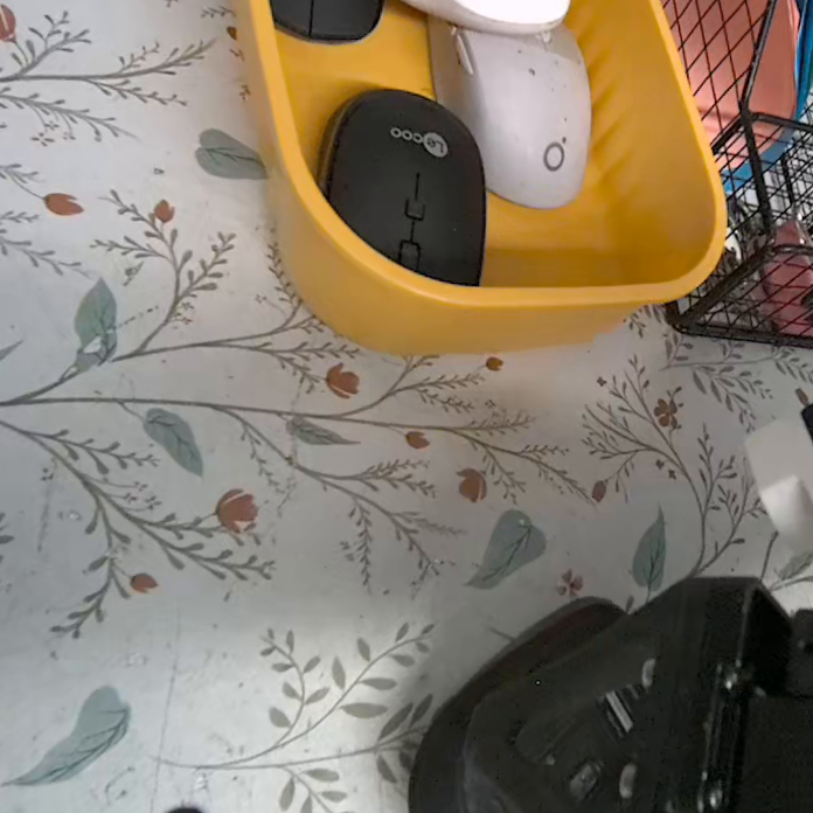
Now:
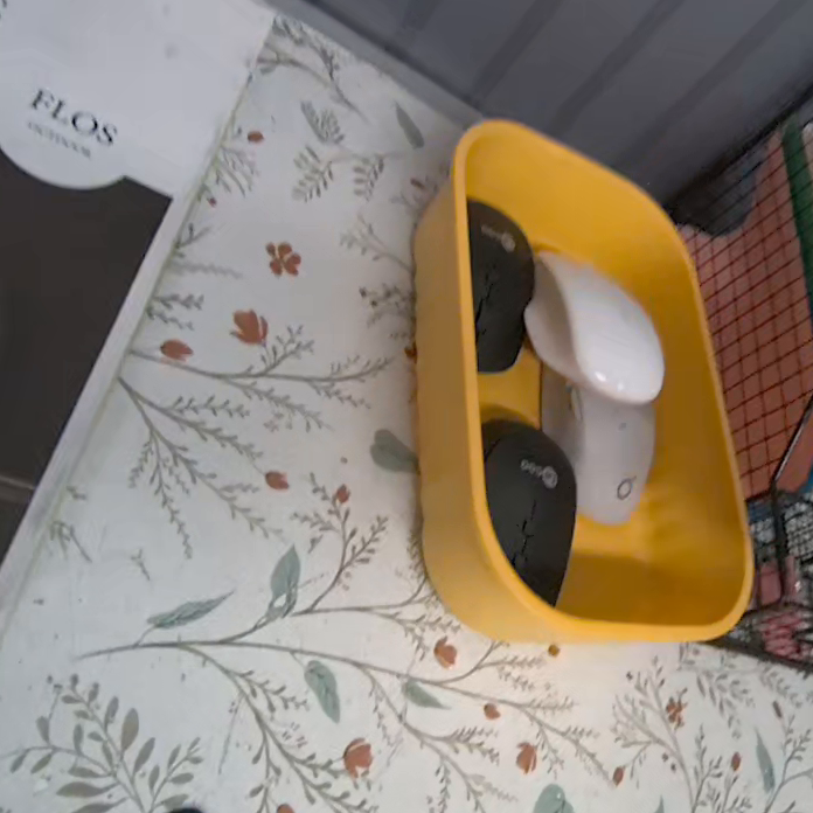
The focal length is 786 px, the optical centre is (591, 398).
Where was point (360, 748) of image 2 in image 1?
[238, 500]
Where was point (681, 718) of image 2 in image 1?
[676, 421]
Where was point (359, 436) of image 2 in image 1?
[176, 140]
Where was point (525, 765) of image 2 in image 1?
[471, 494]
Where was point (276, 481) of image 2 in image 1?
[62, 206]
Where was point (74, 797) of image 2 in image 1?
out of view
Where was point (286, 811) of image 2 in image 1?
[145, 581]
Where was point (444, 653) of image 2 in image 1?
[340, 382]
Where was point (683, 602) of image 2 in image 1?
[645, 270]
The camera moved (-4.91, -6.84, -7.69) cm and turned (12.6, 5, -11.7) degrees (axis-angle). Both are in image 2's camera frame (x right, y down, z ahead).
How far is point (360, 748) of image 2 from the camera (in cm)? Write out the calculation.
Match in image 1: (238, 500)
Lens distortion: small, but non-square pixels can throw off triangulation
Estimated depth ≈ 29.5 cm
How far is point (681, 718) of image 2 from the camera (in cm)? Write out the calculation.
Match in image 1: (676, 421)
Lens distortion: small, but non-square pixels can throw off triangulation
Estimated depth ≈ 40.5 cm
